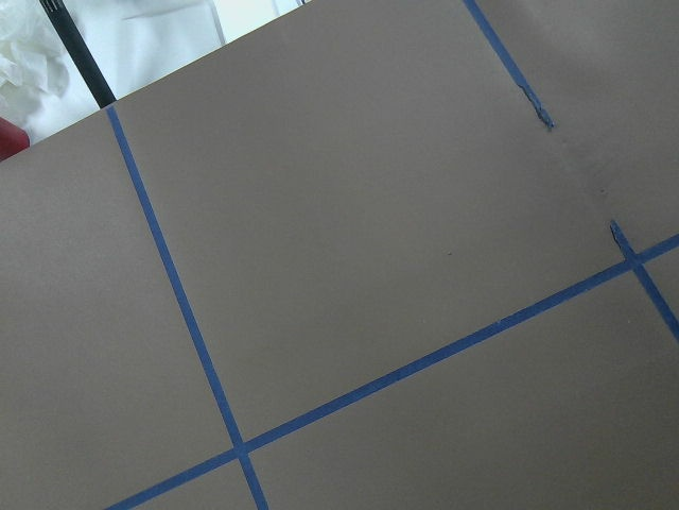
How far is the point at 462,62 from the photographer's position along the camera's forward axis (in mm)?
508

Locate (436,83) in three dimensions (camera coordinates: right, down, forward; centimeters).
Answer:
(9.9, -17.9, 50.8)

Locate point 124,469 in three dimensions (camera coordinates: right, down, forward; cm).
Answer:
(-20.9, 20.5, 47.8)

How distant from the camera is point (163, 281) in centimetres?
50.9

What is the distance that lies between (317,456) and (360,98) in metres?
0.357

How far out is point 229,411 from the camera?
474 millimetres

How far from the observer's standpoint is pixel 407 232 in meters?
0.483

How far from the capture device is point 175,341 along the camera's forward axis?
0.495 meters

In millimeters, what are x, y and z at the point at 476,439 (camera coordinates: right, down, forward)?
(122, 161, 439)

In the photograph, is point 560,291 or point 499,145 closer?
point 560,291

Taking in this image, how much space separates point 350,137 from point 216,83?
0.165 metres

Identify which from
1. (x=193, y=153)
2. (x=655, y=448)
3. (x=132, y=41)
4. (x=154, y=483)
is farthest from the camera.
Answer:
(x=132, y=41)

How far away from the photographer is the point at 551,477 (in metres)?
0.425

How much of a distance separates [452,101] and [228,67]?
24.7cm

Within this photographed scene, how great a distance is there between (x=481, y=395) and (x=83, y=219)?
0.448 metres

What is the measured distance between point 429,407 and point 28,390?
16.02 inches

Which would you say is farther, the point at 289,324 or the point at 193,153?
the point at 193,153

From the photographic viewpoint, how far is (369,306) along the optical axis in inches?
18.67

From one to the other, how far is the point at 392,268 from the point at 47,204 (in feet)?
1.270

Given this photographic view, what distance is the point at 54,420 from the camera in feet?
1.631

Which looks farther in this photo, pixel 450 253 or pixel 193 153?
pixel 193 153

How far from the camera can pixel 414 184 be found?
0.491 m

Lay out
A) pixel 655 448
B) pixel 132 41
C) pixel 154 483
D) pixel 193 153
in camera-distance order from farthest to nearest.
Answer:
pixel 132 41
pixel 193 153
pixel 154 483
pixel 655 448
